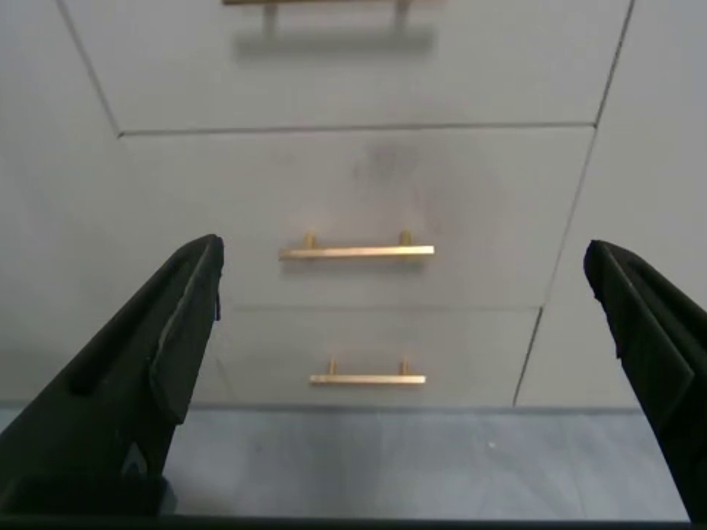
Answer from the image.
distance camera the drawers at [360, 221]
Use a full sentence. Seen from the camera, the drawers at [360, 221] lies at a depth of 0.493 metres.
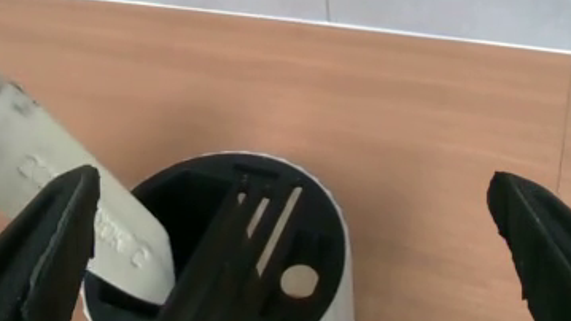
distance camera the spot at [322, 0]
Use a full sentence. Seen from the camera, the spot at [322, 0] lies at a depth of 0.775 metres.
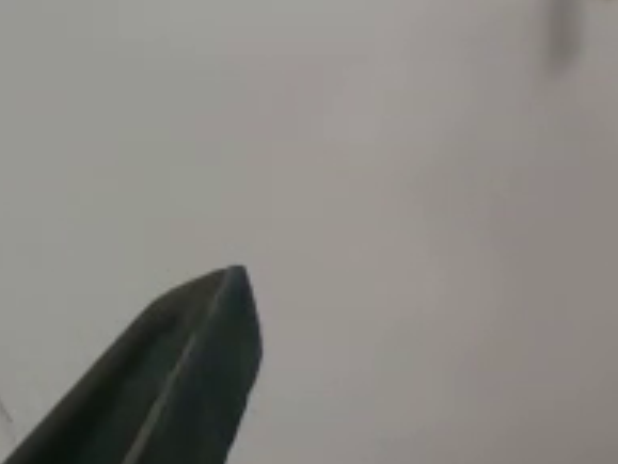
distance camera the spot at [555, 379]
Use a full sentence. Seen from the camera, the spot at [555, 379] lies at a depth of 0.569 metres.
